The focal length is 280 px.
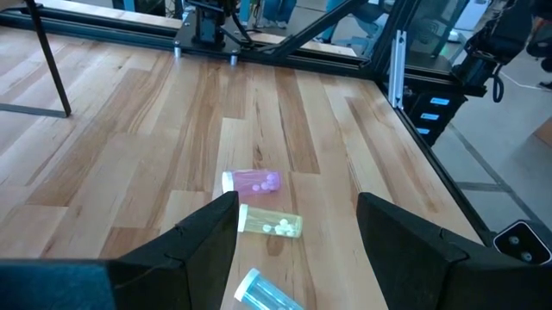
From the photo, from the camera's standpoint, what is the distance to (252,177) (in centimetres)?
30.6

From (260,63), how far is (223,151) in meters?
0.279

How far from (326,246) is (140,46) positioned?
0.498 meters

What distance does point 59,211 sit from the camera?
25.5cm

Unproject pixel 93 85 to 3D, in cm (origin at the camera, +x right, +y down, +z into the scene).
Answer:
(-27.3, -10.6, 41.0)

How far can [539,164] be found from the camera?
6.780ft

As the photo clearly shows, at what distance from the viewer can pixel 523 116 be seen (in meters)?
2.671

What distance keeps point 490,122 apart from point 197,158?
288.8 centimetres

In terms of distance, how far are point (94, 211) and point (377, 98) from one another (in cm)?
49.6

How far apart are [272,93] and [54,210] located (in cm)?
34.4

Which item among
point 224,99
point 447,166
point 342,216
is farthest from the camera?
point 447,166

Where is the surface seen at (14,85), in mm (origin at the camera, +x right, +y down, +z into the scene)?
(-358, -97, 376)

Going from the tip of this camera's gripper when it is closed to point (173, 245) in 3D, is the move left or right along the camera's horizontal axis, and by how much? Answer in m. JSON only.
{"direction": "left", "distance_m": 0.034}

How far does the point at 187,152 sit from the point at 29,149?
0.165m

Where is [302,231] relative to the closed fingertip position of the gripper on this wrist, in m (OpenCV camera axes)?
(0.015, 0.057, 0.179)

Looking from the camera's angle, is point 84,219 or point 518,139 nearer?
point 84,219

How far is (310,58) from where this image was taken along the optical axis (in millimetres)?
590

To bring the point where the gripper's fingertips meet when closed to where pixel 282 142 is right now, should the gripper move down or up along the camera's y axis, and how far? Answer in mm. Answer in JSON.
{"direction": "up", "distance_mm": 40}

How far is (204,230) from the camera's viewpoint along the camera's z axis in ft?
0.235

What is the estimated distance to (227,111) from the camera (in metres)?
0.422

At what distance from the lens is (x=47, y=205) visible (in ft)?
0.843

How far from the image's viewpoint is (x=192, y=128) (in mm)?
378

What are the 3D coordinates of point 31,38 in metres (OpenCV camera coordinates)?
(-0.425, -0.206, 0.477)

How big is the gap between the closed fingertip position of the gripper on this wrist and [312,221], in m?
0.198

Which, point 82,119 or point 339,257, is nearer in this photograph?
point 339,257

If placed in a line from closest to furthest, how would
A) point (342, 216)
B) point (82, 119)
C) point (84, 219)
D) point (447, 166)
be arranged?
point (84, 219) < point (342, 216) < point (82, 119) < point (447, 166)

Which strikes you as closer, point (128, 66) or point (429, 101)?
point (128, 66)
